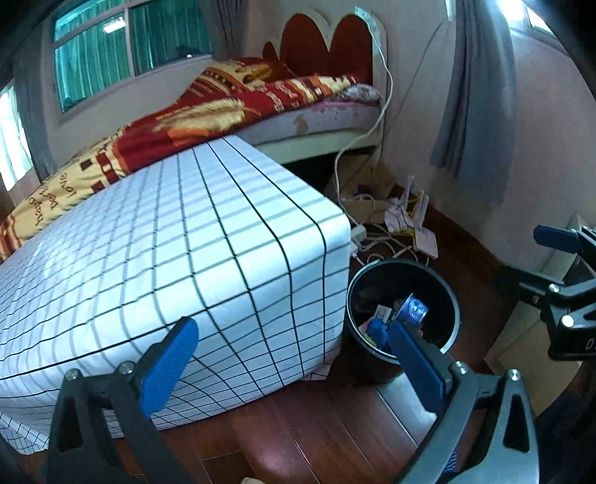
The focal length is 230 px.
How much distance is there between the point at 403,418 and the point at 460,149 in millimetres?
785

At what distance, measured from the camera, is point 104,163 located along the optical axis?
0.468m

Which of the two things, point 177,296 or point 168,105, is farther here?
point 168,105

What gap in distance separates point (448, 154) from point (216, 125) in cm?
74.8

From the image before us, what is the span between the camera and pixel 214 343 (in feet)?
0.770

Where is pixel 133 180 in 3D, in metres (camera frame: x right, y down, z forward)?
(-0.402, -0.189, 0.460)

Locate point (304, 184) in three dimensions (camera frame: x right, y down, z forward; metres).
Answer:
(0.019, -0.096, 0.306)

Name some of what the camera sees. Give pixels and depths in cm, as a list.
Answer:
- table (186,238): 25.1 cm

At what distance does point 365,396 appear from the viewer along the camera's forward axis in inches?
18.22

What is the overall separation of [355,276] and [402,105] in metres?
0.851

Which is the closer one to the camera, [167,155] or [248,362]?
[248,362]

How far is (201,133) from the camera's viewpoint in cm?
56.6

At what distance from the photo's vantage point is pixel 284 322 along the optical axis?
29.4 centimetres

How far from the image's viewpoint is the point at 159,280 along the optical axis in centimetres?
20.7

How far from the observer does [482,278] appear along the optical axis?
66.1cm

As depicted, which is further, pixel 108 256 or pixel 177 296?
pixel 108 256

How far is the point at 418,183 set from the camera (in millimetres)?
896

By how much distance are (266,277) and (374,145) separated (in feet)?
3.344
